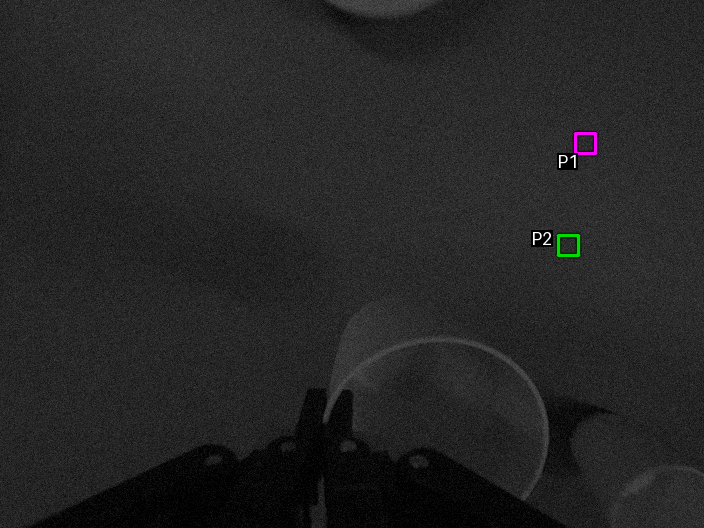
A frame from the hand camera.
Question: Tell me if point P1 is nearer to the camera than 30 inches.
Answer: yes

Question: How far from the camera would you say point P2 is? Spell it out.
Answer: thirteen inches

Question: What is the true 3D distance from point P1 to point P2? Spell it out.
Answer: three inches

